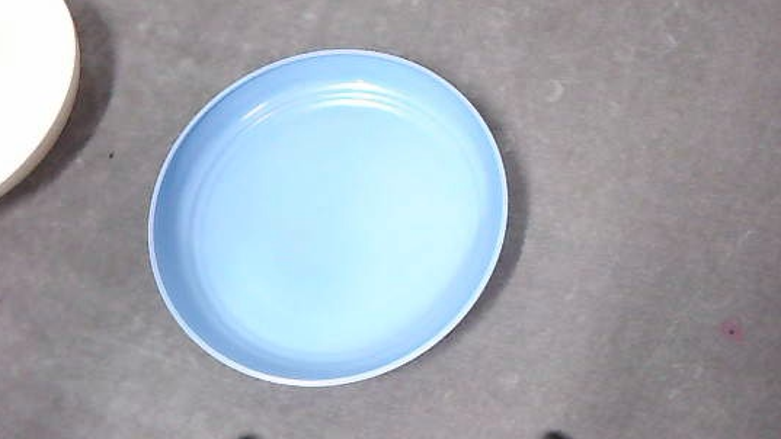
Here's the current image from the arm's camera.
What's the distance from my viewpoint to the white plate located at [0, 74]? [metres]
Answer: Close to 0.444 metres.
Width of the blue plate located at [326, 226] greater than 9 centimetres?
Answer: yes
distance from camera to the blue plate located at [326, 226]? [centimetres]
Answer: About 37.7 centimetres from the camera.
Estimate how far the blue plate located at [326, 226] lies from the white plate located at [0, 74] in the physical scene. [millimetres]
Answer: ~261 millimetres
